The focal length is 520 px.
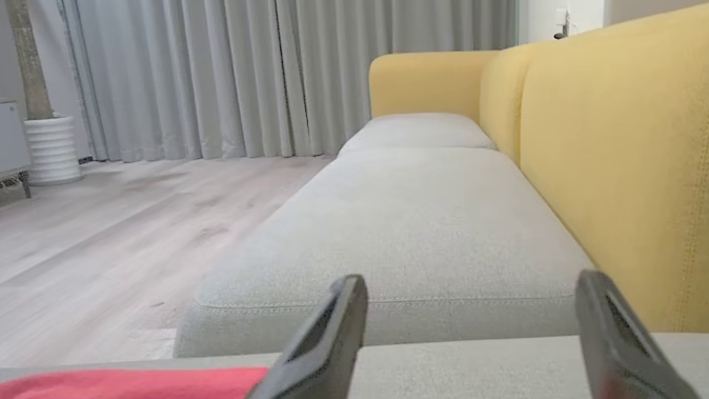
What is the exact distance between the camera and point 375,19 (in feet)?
11.746

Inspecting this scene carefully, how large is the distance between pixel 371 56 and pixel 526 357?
3.416m

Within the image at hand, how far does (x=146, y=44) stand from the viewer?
382.3cm

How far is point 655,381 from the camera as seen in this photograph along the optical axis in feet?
0.221

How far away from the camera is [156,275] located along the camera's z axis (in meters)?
1.731

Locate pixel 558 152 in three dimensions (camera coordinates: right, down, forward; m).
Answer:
(0.421, -0.102, 1.038)

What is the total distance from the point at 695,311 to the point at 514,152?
114.4 centimetres

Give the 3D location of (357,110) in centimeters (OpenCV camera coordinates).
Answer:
(3.2, -61.3, 373.0)

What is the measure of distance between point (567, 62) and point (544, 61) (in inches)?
10.58

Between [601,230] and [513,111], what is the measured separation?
969 mm

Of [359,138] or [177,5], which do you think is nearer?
[359,138]

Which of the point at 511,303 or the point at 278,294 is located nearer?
the point at 511,303

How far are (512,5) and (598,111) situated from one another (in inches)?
117.24

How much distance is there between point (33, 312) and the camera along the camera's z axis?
1544mm

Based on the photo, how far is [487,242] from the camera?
71.1 centimetres

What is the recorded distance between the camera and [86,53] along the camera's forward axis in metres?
3.886

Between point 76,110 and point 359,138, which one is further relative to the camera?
point 76,110

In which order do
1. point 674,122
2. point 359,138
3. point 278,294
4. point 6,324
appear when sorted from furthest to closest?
point 359,138, point 6,324, point 278,294, point 674,122

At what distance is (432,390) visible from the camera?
1.176 feet

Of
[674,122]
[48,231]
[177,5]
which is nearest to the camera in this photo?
[674,122]

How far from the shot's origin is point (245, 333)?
0.646 meters

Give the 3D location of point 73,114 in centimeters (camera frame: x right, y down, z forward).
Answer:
(-178.9, -53.8, 384.5)

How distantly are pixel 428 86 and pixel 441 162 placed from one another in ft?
5.446
